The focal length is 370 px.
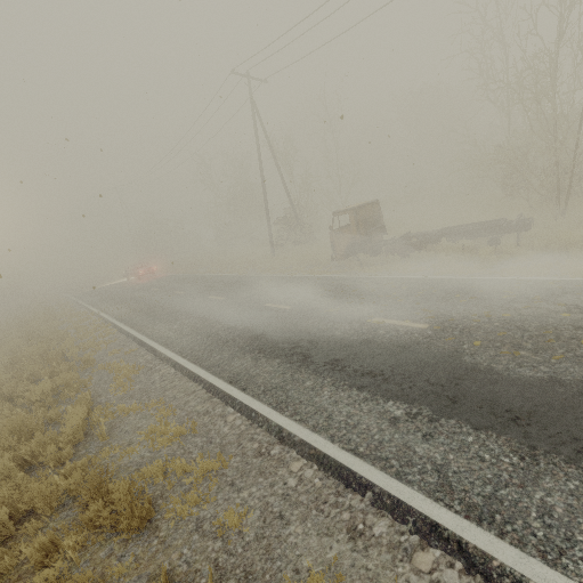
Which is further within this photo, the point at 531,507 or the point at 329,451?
the point at 329,451

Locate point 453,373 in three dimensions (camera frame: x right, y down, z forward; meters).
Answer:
(2.50, 1.27, 5.49)

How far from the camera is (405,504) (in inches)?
142

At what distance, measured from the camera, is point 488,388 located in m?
4.91

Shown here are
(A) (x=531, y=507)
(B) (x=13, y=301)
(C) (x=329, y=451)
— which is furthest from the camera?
(B) (x=13, y=301)

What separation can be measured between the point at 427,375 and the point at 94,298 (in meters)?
29.3

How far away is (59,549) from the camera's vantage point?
4510 millimetres

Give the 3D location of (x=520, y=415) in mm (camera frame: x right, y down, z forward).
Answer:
(2779, 1509, 4251)

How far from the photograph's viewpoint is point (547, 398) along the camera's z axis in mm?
4390

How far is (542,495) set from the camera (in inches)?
127

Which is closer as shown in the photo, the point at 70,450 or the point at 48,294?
the point at 70,450

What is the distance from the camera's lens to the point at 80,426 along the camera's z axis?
7.04 meters

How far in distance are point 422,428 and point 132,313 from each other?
16.6 metres

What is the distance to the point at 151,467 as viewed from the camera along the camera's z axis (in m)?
5.45

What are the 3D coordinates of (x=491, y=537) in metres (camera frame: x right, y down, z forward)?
(1.75, 2.16, 3.03)

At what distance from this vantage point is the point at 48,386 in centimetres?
929

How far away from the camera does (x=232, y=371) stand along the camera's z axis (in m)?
8.04

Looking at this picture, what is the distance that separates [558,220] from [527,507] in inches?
560

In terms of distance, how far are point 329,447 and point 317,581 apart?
1.68 m

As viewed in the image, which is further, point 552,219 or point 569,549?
point 552,219

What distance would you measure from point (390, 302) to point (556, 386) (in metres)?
5.06

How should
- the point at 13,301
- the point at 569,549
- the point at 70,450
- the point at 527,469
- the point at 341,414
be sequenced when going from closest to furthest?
the point at 569,549
the point at 527,469
the point at 341,414
the point at 70,450
the point at 13,301
